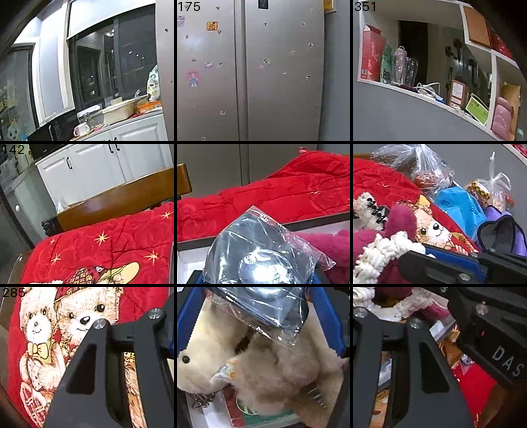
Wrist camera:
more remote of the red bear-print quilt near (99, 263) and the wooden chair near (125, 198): The wooden chair
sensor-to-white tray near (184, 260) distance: 8.8 inches
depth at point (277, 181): 15.3 inches
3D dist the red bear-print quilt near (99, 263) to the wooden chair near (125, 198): 9.1 inches
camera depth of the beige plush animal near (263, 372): 3.7 inches
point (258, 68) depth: 32.0 inches
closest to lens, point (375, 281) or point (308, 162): Point (375, 281)
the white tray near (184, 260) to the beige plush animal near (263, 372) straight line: 6.5 inches
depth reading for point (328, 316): 3.1 inches
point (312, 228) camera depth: 10.1 inches
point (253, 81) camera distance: 33.5 inches
